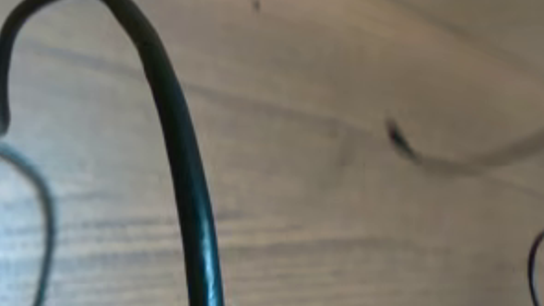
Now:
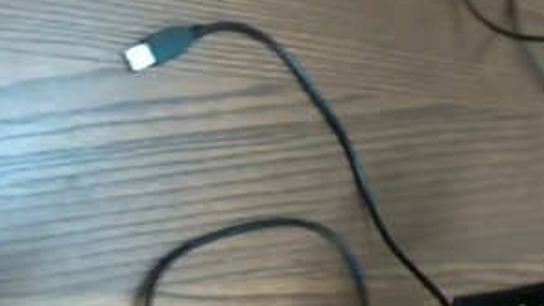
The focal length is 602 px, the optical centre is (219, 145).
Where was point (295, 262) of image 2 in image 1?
out of view
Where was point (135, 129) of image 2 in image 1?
[114, 246]
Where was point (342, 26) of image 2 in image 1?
[288, 167]
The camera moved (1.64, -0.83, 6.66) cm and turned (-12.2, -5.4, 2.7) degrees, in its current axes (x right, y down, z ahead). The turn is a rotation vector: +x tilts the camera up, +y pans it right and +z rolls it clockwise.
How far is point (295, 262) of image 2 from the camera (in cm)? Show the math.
In image 1: out of view, so can't triangulate
Estimated depth ≈ 37.0 cm
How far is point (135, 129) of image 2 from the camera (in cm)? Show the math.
In image 1: (114, 246)
Lens distortion: small
With the camera's turn undone = (114, 246) rotated by (12.2, 5.4, -2.7) degrees = (175, 120)
Parallax in x = 175 - 135 = 40 px
Pixels from centre = 175 - 219 = -44 px
Depth = (focal length · move right - pixels from centre · move ahead) / parallax = (602 · 1.64 - (-44) · 6.66) / 40 = (987.28 - (-293.04)) / 40 = 1280.32 / 40 = 32.0 cm
